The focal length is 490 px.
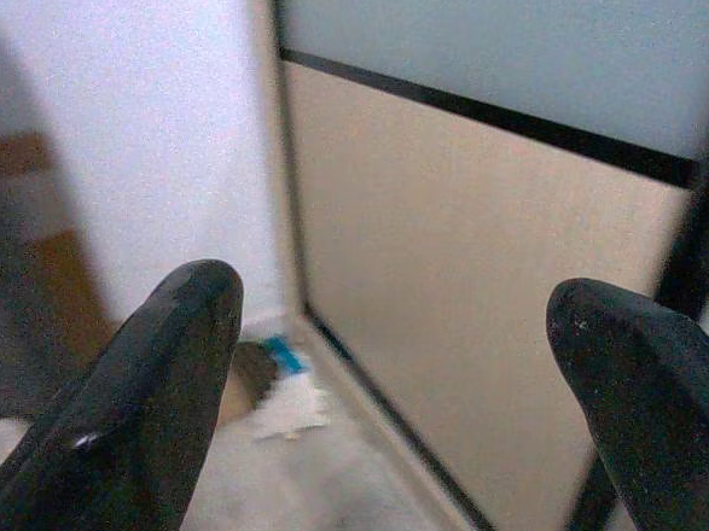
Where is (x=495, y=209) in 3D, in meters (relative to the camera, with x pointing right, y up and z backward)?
(0.140, 0.056, -0.485)

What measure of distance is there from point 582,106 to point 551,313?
342 mm

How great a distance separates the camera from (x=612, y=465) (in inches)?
3.17

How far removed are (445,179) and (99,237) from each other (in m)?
0.624

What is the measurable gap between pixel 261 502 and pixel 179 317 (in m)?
0.868

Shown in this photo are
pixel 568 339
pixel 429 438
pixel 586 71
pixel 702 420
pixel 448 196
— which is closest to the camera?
pixel 702 420

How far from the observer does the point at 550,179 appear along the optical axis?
16.58 inches

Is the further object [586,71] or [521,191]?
[521,191]

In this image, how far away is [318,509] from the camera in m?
0.830

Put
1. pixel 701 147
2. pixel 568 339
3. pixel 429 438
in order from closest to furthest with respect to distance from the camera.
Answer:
pixel 568 339
pixel 701 147
pixel 429 438

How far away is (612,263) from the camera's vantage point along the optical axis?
390 mm

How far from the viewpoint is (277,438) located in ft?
3.004

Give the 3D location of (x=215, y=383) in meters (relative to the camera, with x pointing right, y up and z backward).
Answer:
(-0.024, -0.021, -0.087)

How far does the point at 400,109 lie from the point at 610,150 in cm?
27.0

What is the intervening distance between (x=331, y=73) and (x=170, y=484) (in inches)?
27.75

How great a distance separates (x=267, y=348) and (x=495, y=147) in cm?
72.7

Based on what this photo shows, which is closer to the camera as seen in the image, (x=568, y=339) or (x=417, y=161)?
(x=568, y=339)

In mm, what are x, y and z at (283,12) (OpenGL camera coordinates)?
(-114, 404, -782)

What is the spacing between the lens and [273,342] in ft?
3.505

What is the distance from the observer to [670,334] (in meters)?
0.069

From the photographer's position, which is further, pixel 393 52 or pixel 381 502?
pixel 381 502

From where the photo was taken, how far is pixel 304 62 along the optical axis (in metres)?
0.759

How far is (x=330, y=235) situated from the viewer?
0.836m
